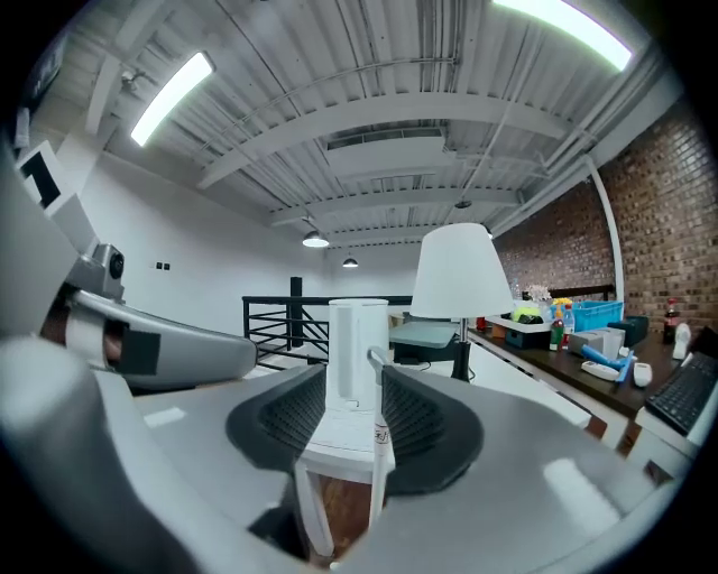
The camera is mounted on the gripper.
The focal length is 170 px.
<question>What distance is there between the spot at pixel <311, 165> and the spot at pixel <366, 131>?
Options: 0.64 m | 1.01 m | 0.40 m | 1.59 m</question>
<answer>1.01 m</answer>
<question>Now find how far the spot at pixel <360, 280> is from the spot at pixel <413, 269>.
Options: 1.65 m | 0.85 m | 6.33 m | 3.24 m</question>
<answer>1.65 m</answer>
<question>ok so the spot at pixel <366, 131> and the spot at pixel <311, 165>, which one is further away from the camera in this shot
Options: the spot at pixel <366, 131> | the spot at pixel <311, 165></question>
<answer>the spot at pixel <311, 165></answer>
